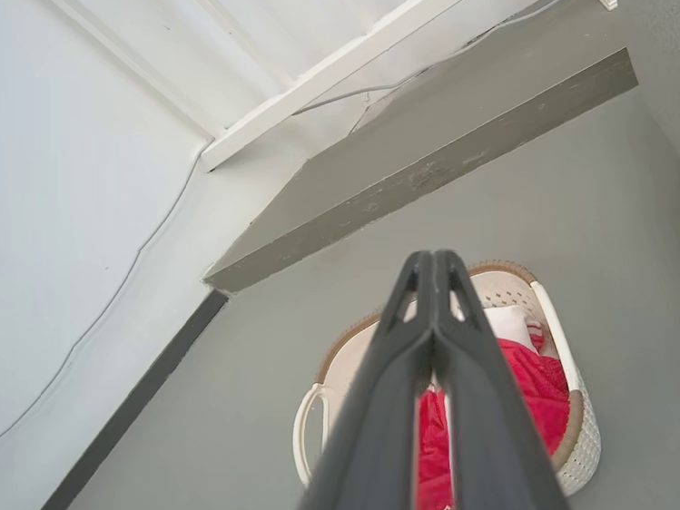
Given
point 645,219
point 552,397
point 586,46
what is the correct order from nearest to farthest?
point 552,397, point 645,219, point 586,46

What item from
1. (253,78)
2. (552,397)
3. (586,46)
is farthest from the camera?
(253,78)

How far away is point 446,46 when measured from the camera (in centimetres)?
95.4

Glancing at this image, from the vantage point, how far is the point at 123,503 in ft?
3.017

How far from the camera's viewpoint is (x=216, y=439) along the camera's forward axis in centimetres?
83.1

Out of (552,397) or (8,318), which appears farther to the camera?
(8,318)

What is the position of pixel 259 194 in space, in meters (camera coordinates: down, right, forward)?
(-0.142, -0.182, 1.075)

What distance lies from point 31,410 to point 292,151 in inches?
29.44

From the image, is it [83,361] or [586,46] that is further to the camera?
[83,361]

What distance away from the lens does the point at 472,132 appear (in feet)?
2.341

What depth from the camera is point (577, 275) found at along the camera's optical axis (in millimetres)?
512

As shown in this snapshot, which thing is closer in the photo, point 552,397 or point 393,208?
point 552,397

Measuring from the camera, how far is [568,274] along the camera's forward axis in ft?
1.706

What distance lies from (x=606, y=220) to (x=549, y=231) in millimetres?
76

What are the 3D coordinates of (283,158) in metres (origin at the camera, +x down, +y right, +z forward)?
(-0.230, -0.128, 1.075)

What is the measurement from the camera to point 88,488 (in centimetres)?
105.1

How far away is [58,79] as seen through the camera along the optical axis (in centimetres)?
84.0

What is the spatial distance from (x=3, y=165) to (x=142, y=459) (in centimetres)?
60.1

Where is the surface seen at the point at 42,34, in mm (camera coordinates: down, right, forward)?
(-375, -501, 807)

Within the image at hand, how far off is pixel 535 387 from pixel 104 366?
93.4cm

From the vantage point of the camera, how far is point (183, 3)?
2.899 feet

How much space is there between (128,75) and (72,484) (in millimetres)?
863

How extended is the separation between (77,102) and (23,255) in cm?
29.7
